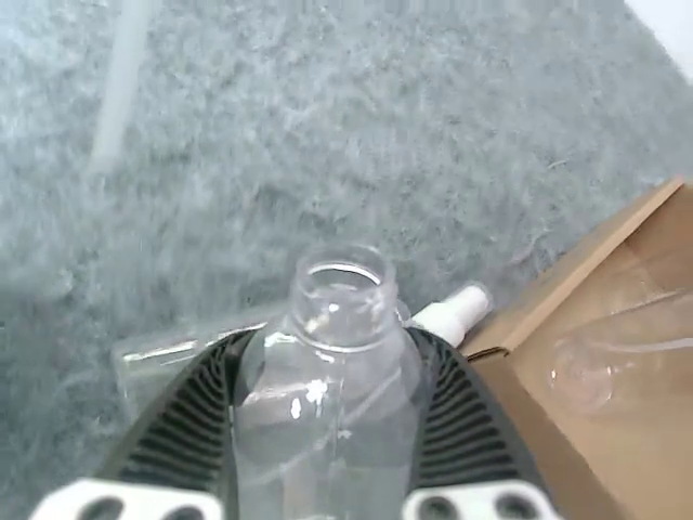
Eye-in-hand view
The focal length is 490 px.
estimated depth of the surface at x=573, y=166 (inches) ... 11.6
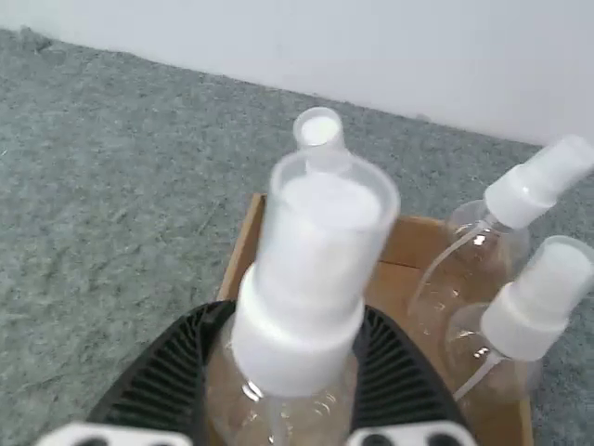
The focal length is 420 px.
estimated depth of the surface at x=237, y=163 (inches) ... 13.5
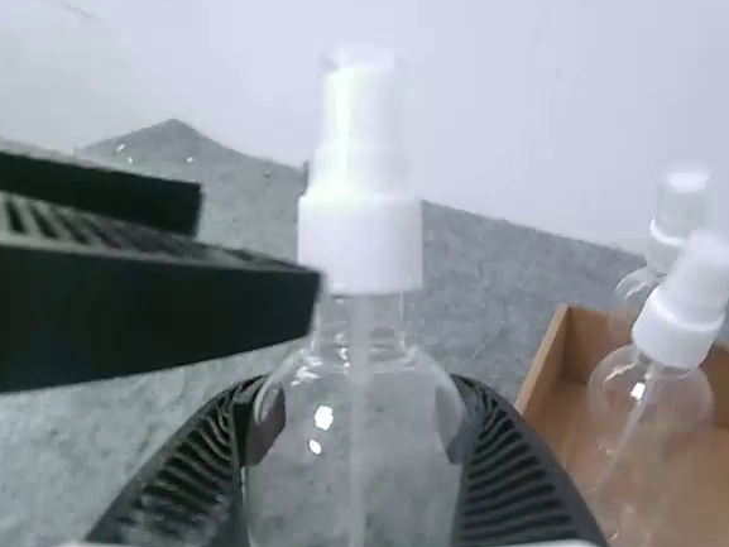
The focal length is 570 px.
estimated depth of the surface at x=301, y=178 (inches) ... 22.2
